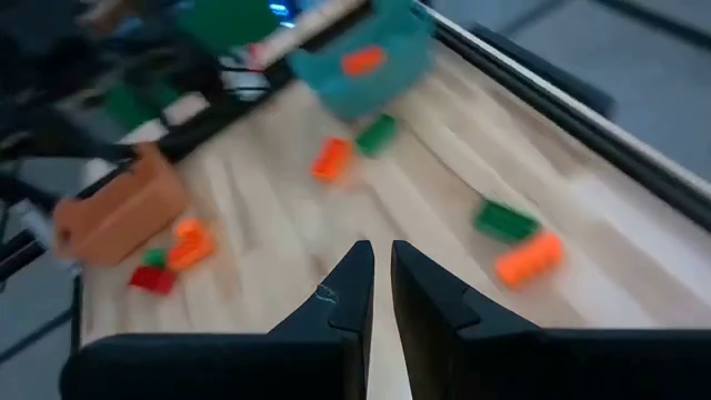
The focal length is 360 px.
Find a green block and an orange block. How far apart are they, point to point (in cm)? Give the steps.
Green block: at (502, 222), depth ~ 38.4 cm
Orange block: at (534, 257), depth ~ 34.5 cm
Offset in the image plane ~ 3.4 cm
Depth offset = 38.4 - 34.5 = 3.9 cm
Distance = sqrt(offset in the image plane**2 + depth offset**2) = sqrt(3.4**2 + 3.9**2) = 5.2 cm
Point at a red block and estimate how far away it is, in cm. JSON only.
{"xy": [151, 278], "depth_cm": 52.4}
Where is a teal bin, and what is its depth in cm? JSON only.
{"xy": [398, 29], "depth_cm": 61.3}
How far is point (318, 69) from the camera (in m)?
0.612
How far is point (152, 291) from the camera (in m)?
0.538
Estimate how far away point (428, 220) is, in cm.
44.0
